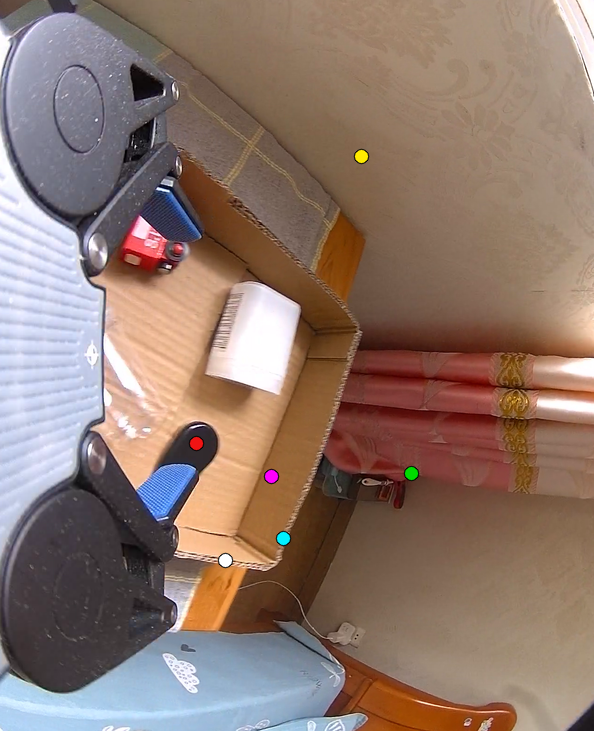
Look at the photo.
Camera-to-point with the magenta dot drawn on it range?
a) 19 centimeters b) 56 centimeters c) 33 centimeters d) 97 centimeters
c)
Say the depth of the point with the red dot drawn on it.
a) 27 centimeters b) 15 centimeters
a)
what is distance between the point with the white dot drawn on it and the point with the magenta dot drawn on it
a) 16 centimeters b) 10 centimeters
b)
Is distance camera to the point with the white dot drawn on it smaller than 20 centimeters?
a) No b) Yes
a)
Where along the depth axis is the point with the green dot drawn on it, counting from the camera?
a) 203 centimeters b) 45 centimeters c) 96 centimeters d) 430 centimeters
c)
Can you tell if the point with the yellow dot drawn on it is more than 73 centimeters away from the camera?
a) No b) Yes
a)
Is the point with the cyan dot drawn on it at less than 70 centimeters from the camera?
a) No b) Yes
b)
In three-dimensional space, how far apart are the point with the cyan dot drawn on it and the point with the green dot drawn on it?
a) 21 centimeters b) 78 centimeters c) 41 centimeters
b)
